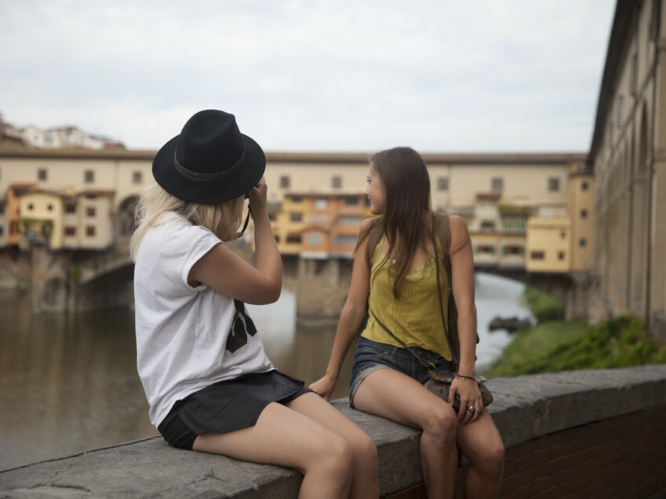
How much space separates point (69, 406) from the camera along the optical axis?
1666cm

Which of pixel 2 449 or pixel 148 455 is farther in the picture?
pixel 2 449

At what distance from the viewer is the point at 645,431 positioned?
11.0 ft

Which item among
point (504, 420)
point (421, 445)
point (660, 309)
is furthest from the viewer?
point (660, 309)

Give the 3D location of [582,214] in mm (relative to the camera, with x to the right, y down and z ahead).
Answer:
(10826, -1541, 28675)

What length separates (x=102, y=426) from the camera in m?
14.9

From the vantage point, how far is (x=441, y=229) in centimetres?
219

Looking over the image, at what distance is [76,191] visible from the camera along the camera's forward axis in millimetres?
32899

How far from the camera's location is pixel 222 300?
1.72m

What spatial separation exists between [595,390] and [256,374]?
1.75 metres

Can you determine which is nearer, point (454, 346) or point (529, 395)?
point (454, 346)

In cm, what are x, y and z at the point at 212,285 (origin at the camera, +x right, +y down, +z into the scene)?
(-30, 9, 164)

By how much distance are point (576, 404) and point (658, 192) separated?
7955 millimetres

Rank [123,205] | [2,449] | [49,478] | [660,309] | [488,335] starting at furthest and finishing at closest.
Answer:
[123,205] > [488,335] > [2,449] > [660,309] > [49,478]

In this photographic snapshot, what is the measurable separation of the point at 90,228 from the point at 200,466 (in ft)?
107

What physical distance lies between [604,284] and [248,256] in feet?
53.9

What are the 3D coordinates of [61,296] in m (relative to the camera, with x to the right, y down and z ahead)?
(-13.26, 2.31, 31.61)

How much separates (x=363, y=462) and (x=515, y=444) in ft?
3.48

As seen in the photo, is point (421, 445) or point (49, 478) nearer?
point (49, 478)

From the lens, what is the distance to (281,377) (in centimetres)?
184

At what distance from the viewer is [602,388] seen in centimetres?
295

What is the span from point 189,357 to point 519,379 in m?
1.96

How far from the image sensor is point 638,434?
129 inches
